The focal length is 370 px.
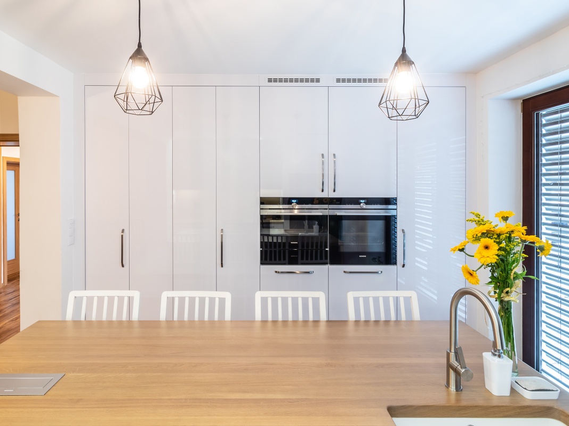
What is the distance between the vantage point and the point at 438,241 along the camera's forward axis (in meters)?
3.02

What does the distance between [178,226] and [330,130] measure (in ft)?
4.78

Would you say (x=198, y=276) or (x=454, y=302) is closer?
(x=454, y=302)

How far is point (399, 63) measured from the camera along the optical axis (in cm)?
142

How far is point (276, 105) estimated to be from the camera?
298cm

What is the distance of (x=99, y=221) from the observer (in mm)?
2976

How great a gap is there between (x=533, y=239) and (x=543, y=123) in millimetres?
1930

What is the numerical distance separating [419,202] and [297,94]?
1.33 metres

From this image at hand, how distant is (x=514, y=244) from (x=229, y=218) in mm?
2151

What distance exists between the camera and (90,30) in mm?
2171

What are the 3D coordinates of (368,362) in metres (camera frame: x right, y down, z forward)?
(0.32, 0.57, 1.40)

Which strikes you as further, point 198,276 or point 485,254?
point 198,276

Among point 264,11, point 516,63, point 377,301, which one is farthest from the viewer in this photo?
point 377,301

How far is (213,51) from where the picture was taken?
252cm

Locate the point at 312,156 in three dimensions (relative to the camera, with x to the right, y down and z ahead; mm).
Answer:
(225, -461, 2995)

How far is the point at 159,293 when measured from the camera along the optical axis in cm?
301

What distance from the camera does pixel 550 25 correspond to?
212cm

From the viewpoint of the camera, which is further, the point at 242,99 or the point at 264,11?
the point at 242,99

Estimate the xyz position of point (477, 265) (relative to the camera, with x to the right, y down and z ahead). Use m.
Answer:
(1.60, 0.44, 3.07)

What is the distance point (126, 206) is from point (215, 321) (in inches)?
62.5

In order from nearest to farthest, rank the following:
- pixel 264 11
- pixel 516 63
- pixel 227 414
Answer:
pixel 227 414 < pixel 264 11 < pixel 516 63

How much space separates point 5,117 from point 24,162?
42.8 inches

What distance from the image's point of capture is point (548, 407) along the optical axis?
114 cm
